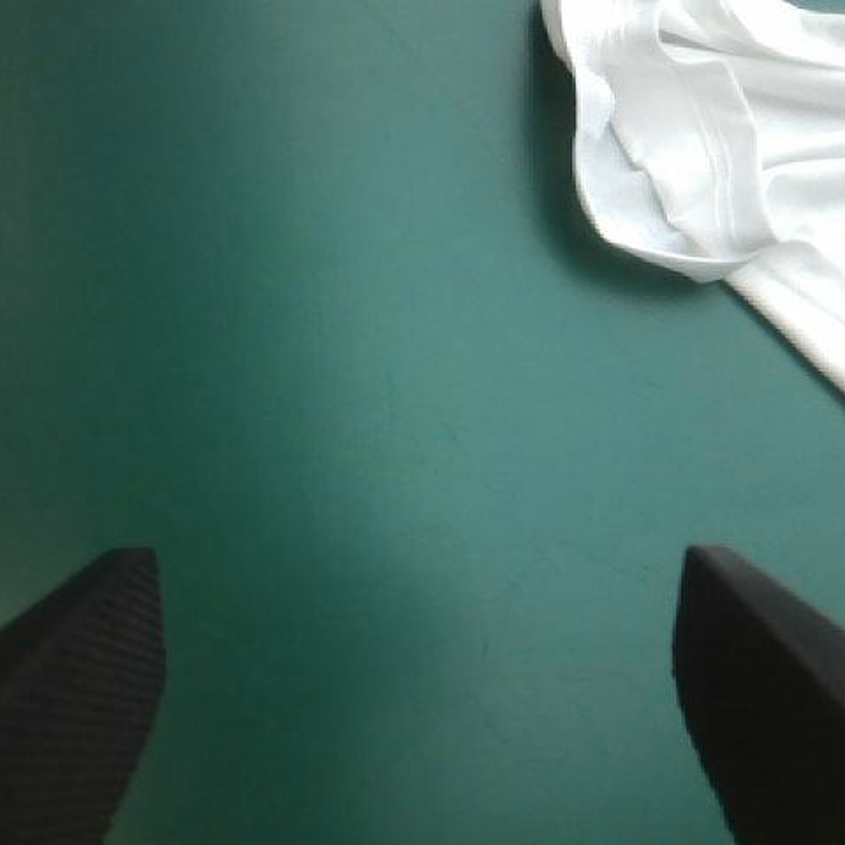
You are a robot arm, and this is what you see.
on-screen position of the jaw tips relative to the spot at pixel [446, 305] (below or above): below
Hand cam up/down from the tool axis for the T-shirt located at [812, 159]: up
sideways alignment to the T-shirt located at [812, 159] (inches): 7.0 to the right
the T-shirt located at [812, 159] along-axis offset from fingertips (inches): 11.8
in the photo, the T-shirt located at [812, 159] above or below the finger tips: above
